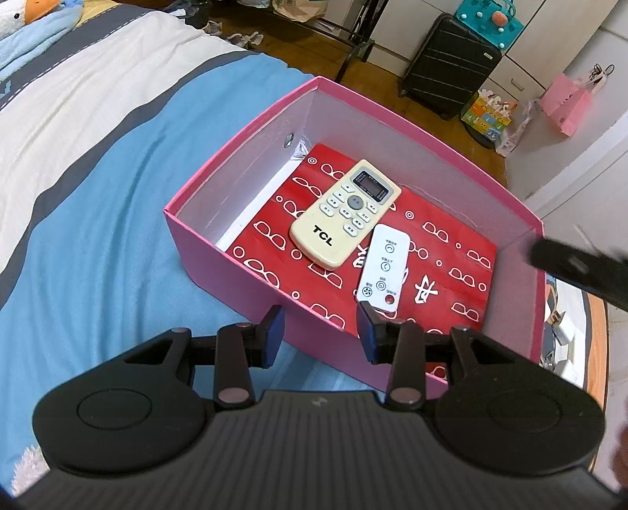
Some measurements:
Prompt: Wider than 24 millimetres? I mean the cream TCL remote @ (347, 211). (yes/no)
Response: yes

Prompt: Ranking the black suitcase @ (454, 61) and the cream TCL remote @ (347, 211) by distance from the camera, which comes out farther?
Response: black suitcase

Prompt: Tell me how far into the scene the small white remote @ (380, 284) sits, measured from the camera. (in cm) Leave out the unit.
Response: 25.1

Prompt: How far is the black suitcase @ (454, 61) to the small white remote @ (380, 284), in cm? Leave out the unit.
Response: 137.6

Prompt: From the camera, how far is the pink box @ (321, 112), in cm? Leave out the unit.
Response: 28.4

